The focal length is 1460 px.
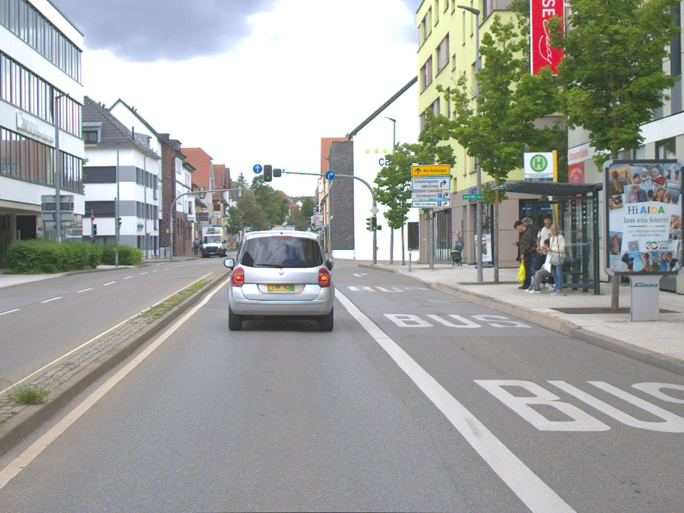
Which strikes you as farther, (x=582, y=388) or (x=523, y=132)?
(x=523, y=132)

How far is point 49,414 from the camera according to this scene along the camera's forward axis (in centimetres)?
1125

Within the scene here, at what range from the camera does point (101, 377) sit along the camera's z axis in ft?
47.0

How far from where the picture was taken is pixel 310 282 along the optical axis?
2202 cm

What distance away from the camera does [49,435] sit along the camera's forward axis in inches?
426

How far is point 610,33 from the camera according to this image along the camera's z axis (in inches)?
1004

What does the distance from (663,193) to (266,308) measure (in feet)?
21.6

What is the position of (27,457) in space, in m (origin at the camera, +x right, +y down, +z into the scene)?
(-2.10, 1.34, 9.76)

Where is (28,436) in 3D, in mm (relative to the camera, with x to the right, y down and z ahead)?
(-2210, 1258, 10273)

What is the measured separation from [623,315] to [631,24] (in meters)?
5.06

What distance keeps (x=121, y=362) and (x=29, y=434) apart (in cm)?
576

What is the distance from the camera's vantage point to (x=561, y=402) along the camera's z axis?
1359cm

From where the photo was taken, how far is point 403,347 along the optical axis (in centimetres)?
1986

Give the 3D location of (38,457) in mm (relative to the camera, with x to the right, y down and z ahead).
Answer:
(-2046, 1343, 9828)

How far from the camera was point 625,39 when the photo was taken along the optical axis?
26.3 m

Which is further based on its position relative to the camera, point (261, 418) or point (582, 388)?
point (582, 388)

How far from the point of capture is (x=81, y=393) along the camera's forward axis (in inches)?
510

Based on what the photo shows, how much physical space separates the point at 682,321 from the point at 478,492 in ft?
50.2

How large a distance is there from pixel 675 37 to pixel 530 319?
18.4 ft

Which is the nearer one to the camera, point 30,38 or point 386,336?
point 386,336

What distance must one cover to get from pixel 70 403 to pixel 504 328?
12.8m

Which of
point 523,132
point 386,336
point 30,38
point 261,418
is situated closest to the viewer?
point 261,418

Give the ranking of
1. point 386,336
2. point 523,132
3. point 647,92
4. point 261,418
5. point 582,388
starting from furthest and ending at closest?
point 523,132, point 647,92, point 386,336, point 582,388, point 261,418
